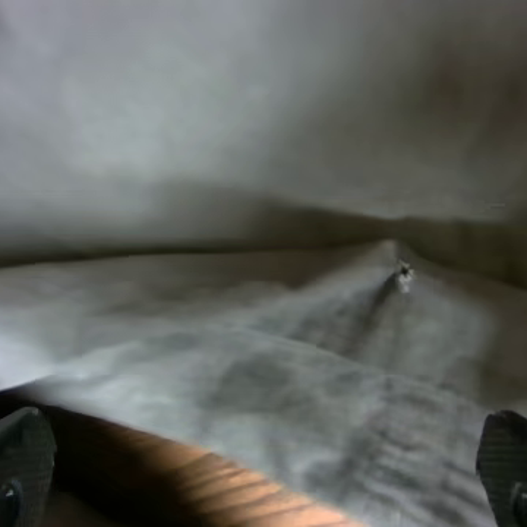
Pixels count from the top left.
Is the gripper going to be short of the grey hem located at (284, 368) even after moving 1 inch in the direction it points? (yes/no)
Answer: Yes
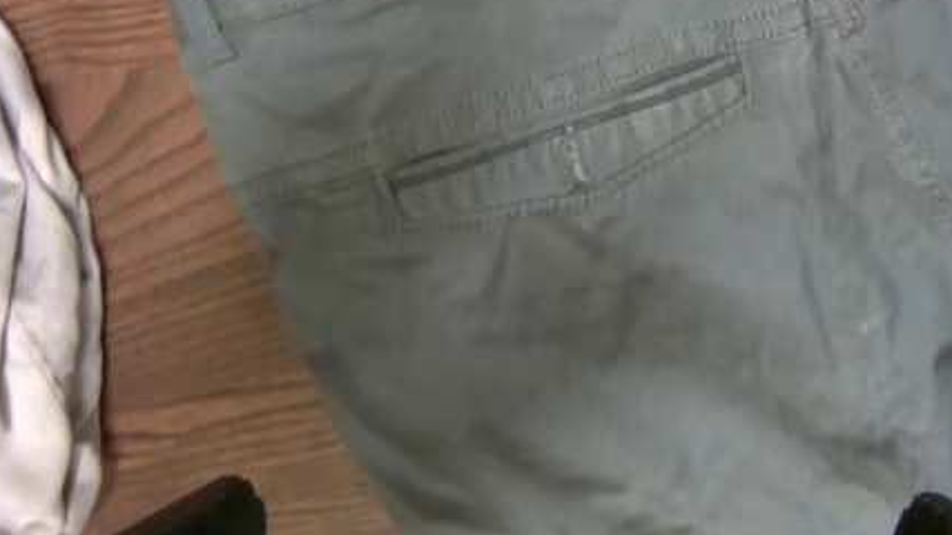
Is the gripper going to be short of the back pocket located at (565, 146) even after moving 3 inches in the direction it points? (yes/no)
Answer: Yes
